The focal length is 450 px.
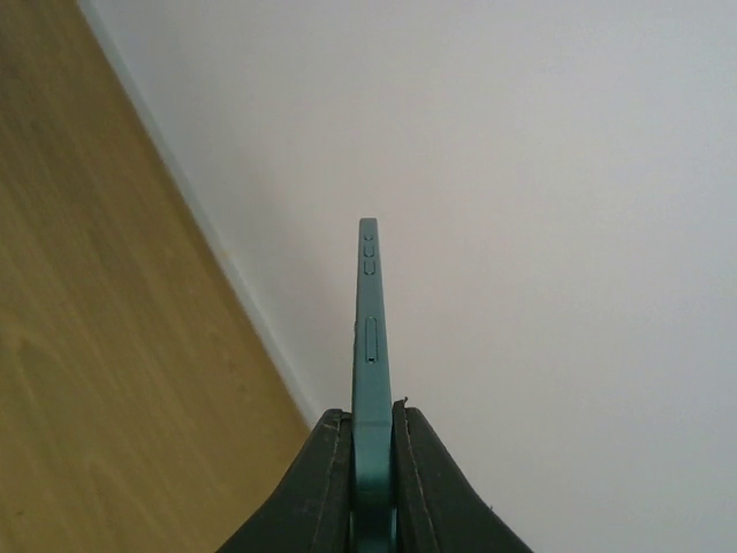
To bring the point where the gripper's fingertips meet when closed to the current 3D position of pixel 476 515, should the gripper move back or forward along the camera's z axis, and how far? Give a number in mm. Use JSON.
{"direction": "back", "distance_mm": 41}

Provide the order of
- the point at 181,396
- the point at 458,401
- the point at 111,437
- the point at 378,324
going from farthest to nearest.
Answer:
the point at 458,401 > the point at 181,396 > the point at 111,437 > the point at 378,324

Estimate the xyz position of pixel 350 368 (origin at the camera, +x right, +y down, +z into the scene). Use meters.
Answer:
(-0.023, 0.107, 0.539)

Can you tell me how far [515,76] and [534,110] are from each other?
3.3 cm

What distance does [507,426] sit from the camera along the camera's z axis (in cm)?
47.9

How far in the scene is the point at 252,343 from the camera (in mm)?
532

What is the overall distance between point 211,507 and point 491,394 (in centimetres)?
29.5

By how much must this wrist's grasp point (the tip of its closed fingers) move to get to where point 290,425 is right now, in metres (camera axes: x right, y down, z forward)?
(-0.094, 0.140, 0.431)

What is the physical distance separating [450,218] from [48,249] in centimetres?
36.4

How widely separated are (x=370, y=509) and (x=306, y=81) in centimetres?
46.5

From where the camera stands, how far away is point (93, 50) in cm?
51.9

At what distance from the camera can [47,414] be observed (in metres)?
0.338

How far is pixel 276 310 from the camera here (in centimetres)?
56.0

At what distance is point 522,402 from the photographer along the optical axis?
0.464 metres

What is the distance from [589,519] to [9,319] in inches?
22.42

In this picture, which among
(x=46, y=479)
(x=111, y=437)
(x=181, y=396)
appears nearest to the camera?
(x=46, y=479)

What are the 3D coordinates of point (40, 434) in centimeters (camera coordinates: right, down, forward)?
(-24.4, 11.6, 33.0)

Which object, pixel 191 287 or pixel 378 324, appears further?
pixel 191 287

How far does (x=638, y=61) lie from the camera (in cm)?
34.7

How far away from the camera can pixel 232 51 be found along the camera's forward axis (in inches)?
19.41

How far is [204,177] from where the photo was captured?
553mm

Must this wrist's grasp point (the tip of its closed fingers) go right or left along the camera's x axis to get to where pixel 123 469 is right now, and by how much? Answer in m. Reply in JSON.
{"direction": "left", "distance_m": 0.202}

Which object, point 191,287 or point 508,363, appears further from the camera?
point 191,287

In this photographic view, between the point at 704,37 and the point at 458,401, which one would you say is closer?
the point at 704,37

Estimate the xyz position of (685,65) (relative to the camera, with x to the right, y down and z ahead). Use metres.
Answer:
(0.237, -0.160, 0.336)

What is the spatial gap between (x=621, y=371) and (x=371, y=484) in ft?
1.363

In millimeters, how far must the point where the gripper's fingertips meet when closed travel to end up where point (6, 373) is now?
357
